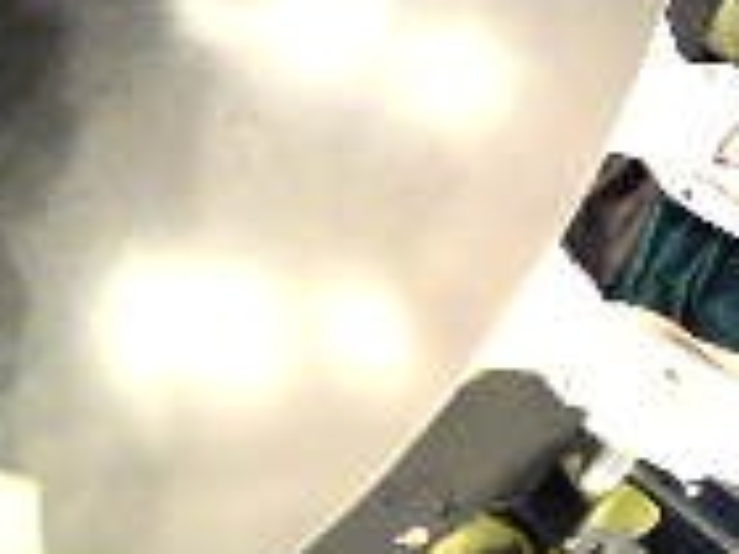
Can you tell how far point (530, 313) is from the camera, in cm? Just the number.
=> 33.1
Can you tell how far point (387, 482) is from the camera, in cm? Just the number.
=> 157.2
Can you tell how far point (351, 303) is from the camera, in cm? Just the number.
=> 12.2
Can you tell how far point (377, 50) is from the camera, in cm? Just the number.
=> 8.9
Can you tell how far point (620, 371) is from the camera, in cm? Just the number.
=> 33.5
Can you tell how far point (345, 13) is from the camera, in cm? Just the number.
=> 8.2
